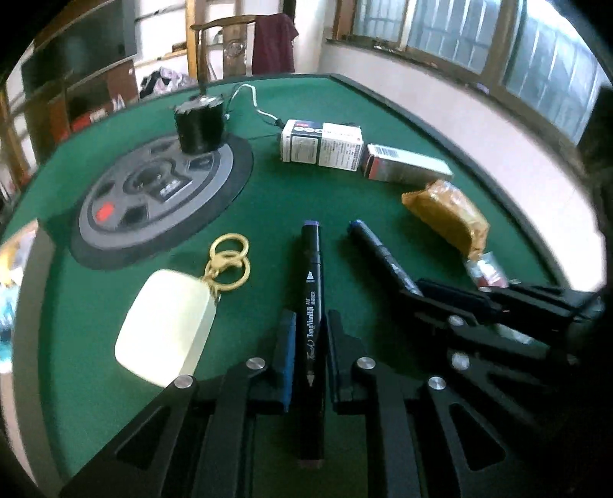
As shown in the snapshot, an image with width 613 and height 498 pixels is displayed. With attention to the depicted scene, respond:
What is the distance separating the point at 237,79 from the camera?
0.434 m

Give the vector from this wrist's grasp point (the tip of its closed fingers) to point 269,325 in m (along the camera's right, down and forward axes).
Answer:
(-0.021, 0.002, -0.002)

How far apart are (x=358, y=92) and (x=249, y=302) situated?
1.710 ft

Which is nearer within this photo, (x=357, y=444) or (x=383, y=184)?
(x=357, y=444)

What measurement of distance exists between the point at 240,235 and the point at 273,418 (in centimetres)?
11.8

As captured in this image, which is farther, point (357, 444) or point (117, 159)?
point (117, 159)

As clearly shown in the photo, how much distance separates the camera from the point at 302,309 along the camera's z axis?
0.123 meters

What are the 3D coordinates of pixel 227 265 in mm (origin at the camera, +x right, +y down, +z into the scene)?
(-51, 3, 144)

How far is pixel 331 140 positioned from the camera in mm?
195

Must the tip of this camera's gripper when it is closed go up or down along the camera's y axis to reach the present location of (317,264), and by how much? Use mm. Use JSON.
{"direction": "up", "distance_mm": 32}

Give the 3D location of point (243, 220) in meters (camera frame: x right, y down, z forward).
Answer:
(-0.048, -0.030, 0.172)

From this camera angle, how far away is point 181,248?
0.499 ft

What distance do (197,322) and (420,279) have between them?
135 millimetres

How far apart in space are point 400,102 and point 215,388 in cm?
144.3

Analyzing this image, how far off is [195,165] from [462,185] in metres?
0.311

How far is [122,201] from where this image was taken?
0.174 meters

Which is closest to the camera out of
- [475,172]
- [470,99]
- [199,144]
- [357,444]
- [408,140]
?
[357,444]

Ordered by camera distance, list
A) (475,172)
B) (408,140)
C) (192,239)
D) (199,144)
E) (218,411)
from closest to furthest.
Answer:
(218,411), (192,239), (199,144), (475,172), (408,140)

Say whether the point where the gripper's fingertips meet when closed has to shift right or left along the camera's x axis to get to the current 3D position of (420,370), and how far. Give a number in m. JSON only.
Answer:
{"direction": "right", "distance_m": 0.068}

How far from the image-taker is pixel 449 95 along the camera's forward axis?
750 millimetres

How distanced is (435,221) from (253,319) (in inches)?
6.35

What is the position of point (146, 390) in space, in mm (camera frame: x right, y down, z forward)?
(-92, 74, 95)

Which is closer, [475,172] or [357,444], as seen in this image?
[357,444]

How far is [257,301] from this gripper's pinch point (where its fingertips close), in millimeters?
32

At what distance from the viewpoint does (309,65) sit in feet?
4.418

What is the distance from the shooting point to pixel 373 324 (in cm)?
13.5

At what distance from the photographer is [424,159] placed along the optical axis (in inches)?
8.07
